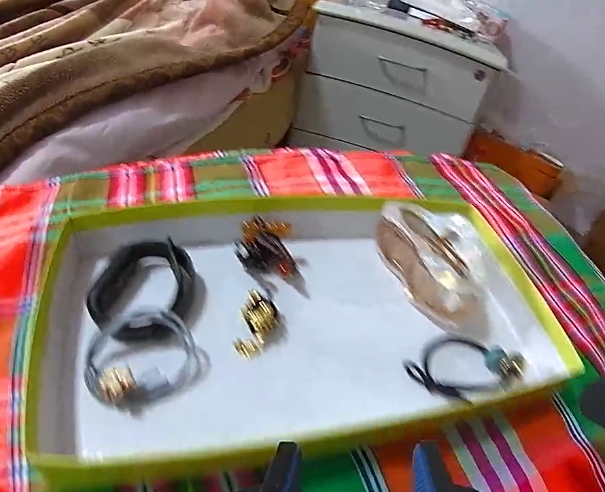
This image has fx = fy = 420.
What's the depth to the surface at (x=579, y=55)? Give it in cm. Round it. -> The surface at (x=579, y=55) has a depth from the camera of 99 centimetres.
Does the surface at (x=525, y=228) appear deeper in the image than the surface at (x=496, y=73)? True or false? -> False
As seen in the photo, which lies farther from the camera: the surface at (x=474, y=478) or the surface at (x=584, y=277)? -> Comparing how far the surface at (x=474, y=478) and the surface at (x=584, y=277) are from the camera, the farther is the surface at (x=584, y=277).
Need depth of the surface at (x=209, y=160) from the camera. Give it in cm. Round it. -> The range from the camera to the surface at (x=209, y=160) is 34 centimetres.
